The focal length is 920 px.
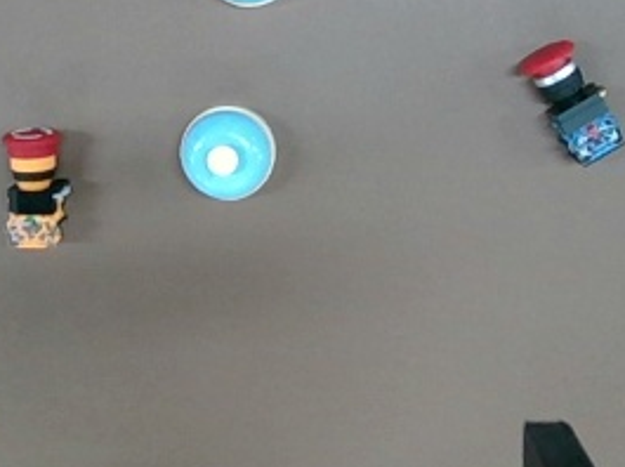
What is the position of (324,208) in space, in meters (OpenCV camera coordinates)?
(0.008, -0.018, 0.633)

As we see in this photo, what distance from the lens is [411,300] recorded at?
648 mm

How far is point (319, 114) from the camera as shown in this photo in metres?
0.617

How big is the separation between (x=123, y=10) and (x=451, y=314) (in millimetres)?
308

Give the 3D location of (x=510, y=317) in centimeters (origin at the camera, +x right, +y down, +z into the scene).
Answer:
(13.8, 5.7, 65.0)

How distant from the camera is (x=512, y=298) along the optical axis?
2.121ft

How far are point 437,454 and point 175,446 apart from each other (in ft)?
0.614

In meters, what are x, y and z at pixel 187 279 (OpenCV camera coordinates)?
(-0.087, 0.031, 0.648)

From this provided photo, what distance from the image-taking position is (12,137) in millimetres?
595

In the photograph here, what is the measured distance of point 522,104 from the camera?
61.3 centimetres

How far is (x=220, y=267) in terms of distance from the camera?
645 mm

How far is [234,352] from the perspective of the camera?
660 mm

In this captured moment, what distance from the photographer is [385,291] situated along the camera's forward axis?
0.647 metres

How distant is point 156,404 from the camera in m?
0.671

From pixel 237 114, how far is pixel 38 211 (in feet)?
0.481

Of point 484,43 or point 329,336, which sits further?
point 329,336

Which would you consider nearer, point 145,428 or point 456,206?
point 456,206

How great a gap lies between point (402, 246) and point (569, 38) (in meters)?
0.181

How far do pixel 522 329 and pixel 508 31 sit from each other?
0.208m

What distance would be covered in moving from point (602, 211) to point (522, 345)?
0.360 ft

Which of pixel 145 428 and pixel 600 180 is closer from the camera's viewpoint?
pixel 600 180
